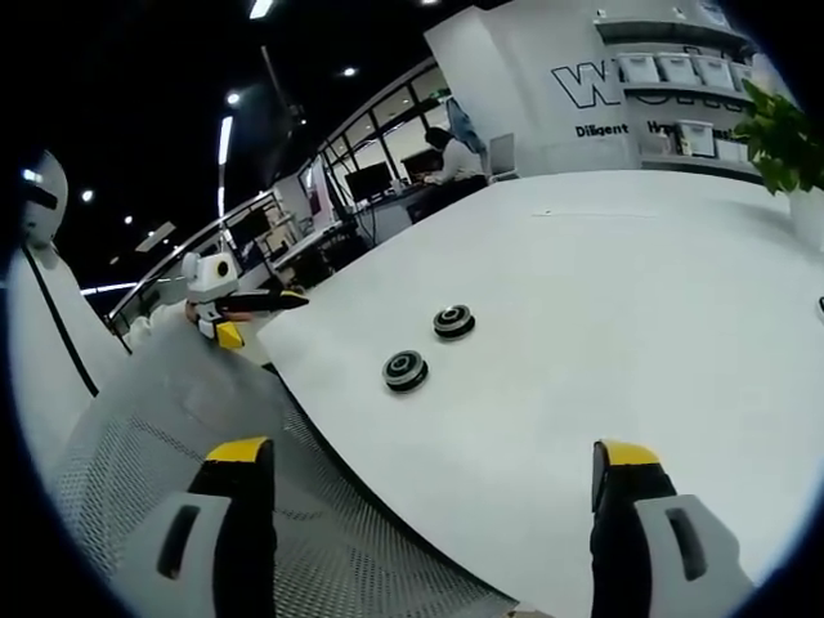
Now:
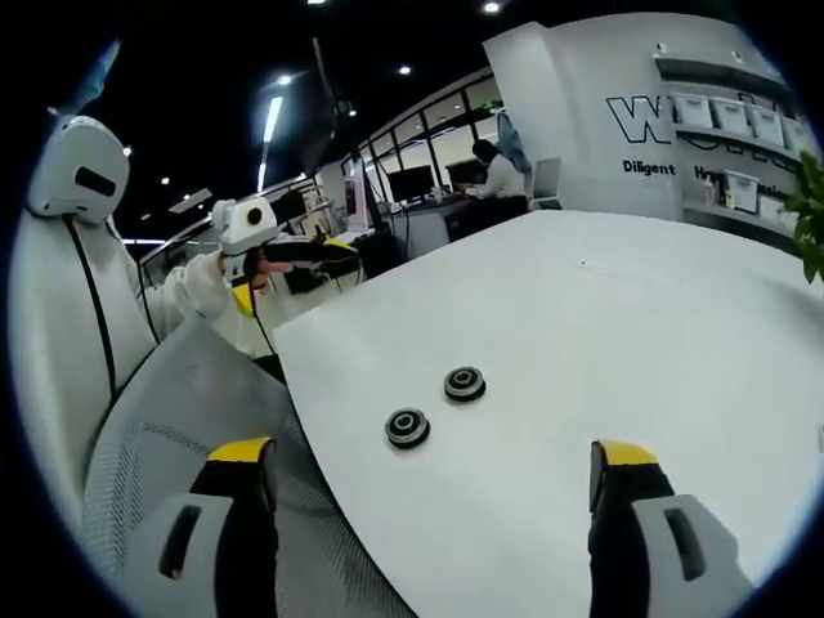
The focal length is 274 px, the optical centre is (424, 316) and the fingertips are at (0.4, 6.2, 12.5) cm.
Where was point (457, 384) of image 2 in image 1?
[446, 320]
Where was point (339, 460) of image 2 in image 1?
[338, 420]
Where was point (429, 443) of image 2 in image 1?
[427, 381]
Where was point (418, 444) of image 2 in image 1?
[417, 384]
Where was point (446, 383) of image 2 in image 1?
[435, 322]
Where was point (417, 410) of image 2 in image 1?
[412, 350]
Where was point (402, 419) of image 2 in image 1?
[398, 361]
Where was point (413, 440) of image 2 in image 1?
[412, 380]
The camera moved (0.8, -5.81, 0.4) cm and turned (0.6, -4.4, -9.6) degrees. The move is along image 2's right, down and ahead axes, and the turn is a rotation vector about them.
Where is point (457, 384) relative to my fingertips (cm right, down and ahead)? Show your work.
Match in image 1: (446, 320)
Lens distortion: small
Corrected for the turn = (446, 320) rotated by (-0.6, 4.4, 9.6) degrees = (466, 328)
Disparity in y = 328 − 384 = -56 px
Pixels from centre = 328 − 316 = 12 px
Depth = (focal length × move down − pixels from centre × move ahead) / disparity = (274 × (-5.81) − 12 × 0.4) / (-56) = (-1591.94 − 4.8) / (-56) = -1596.74 / (-56) = 28.5 cm
Right of the camera ≈ 3.5 cm
Down from the camera ≈ 7.2 cm
From the fingertips = (right, down, depth) − fingertips = (3.5, 7.2, 28.5) − (0.4, 6.2, 12.5) = (3.1, 1.0, 16.0) cm
Is that point where the fingertips would close? no
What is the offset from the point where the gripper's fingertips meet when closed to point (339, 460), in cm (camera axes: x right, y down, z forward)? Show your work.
Match in image 1: (338, 420)
Lens distortion: too large to triangulate
Estimated depth ≈ 24.5 cm
Right of the camera ≈ -8.8 cm
Down from the camera ≈ 14.9 cm
From the fingertips = (right, down, depth) − fingertips = (-8.8, 14.9, 24.5) − (0.4, 6.2, 12.5) = (-9.2, 8.7, 12.0) cm
Is that point where the fingertips would close? no
